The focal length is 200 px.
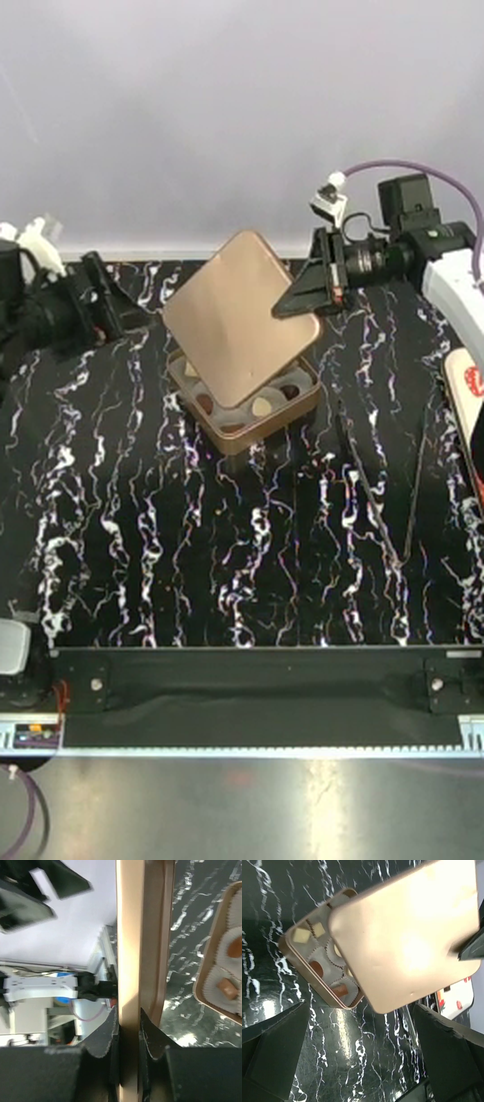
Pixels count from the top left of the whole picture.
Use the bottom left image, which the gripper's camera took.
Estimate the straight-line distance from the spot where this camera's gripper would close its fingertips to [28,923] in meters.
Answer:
0.195

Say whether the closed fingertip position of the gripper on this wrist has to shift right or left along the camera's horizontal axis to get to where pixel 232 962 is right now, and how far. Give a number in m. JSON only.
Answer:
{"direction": "right", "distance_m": 0.173}

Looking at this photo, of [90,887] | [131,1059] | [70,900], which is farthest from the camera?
[70,900]

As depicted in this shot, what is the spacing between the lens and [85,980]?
641 mm

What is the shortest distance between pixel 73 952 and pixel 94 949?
0.351 ft

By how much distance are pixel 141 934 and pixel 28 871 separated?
0.291 metres

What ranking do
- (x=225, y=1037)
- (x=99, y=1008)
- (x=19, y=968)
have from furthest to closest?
(x=19, y=968)
(x=99, y=1008)
(x=225, y=1037)

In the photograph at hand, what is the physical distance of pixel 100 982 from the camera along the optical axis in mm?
681

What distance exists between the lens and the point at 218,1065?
0.031 metres

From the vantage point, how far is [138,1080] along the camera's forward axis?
0.105m

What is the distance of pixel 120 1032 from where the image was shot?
10.0 cm

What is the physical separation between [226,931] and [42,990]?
0.506 metres

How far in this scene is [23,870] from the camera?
0.288 m

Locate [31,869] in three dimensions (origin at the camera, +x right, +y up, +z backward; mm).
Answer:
(-132, 164, -297)

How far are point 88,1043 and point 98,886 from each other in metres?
0.736

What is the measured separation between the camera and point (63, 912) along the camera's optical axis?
30.57 inches

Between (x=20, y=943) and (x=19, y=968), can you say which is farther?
(x=19, y=968)

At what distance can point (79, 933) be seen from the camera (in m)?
0.879

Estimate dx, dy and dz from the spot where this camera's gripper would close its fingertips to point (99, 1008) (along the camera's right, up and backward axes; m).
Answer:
(-0.094, -0.096, -0.685)

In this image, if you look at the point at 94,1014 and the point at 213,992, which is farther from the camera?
the point at 94,1014

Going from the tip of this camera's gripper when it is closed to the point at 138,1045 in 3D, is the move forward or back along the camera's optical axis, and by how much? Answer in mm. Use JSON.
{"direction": "back", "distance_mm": 48}

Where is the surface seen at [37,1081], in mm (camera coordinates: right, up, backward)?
(-13, -16, -31)

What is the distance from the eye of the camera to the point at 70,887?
0.306 metres

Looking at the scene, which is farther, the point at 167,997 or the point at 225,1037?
the point at 167,997

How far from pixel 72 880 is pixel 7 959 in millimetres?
768

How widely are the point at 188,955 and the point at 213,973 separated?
0.100 meters

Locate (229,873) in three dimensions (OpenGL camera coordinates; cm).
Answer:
(19.3, 19.1, -34.1)
